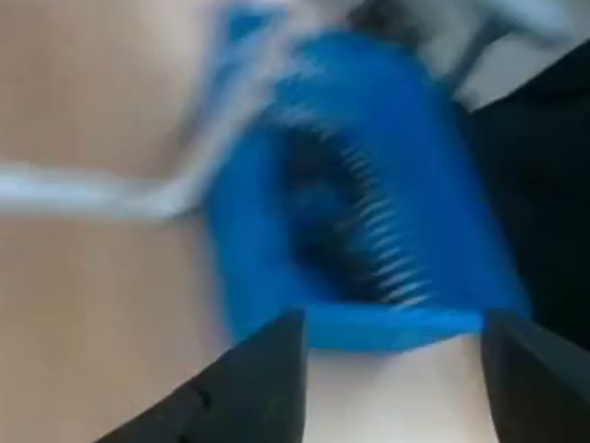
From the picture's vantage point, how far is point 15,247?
20.5 centimetres

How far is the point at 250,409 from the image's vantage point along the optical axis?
6.8 centimetres

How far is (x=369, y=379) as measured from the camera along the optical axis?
9.79 inches

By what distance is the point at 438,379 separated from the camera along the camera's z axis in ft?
0.88

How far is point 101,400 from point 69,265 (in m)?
0.05

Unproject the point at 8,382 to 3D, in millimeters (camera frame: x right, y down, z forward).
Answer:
(-85, 48, 180)

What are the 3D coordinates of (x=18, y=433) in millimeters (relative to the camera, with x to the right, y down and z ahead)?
(-79, 61, 174)

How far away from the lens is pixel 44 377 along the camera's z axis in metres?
0.19

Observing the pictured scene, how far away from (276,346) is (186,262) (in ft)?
0.51

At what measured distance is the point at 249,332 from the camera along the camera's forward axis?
21.7 centimetres

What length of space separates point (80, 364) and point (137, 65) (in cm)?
15.3

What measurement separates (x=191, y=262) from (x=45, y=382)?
71mm

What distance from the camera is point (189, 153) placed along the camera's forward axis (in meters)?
0.27

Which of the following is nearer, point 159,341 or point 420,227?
point 159,341

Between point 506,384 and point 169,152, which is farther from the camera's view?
point 169,152

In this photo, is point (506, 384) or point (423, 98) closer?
point (506, 384)

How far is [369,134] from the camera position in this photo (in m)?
0.31

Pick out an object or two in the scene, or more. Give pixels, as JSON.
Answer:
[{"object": "blue tray", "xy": [355, 226]}]
